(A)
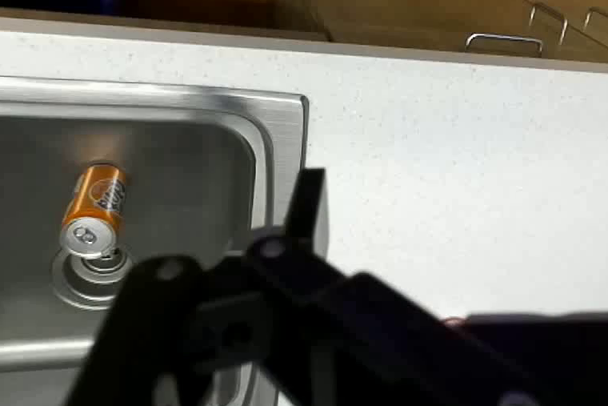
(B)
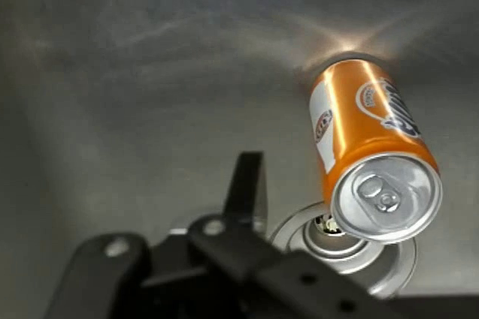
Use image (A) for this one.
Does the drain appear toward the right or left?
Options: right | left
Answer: left
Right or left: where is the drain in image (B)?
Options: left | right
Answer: right
